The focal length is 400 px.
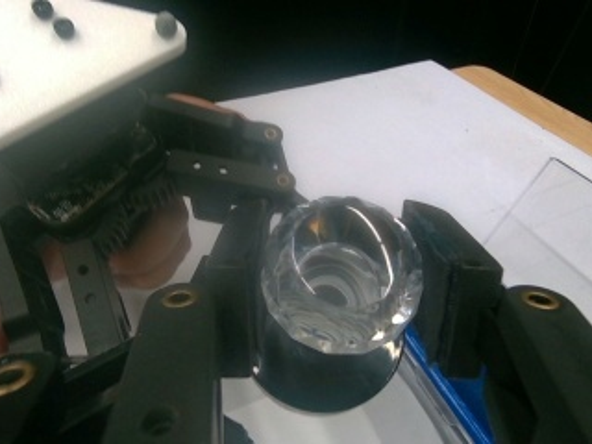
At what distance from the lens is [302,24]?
1.102 meters

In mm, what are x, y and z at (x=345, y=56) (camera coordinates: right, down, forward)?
(154, -517, 1250)

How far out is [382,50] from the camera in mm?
1330

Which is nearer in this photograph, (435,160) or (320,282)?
(320,282)

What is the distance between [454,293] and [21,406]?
7.1 centimetres

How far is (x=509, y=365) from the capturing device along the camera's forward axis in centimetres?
6.6

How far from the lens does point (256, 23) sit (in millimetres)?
1021

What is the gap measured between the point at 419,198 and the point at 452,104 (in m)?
0.187

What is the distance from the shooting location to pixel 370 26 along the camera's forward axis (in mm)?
1242

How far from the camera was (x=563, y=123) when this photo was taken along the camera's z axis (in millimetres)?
478

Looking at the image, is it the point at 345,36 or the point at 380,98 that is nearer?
the point at 380,98

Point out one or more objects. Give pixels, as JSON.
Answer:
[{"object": "clear faceted handle", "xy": [341, 272]}]

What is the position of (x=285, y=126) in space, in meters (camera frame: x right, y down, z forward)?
(-0.011, -0.103, 0.436)

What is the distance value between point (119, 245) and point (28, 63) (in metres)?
0.072

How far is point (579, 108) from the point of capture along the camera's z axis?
1.357 meters

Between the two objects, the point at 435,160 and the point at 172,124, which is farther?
the point at 435,160

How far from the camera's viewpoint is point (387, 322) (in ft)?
0.268
